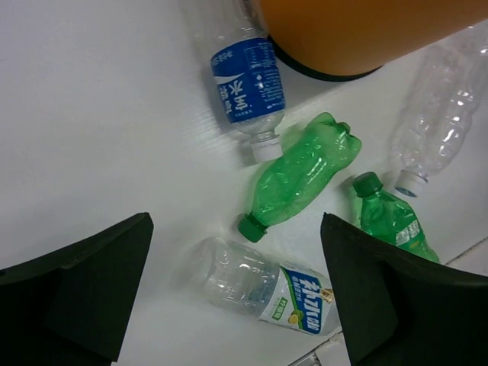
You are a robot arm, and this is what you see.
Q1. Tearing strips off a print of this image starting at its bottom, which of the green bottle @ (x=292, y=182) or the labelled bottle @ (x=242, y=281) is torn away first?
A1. The labelled bottle.

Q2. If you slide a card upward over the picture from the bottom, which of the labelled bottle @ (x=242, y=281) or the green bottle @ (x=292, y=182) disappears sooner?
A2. The labelled bottle.

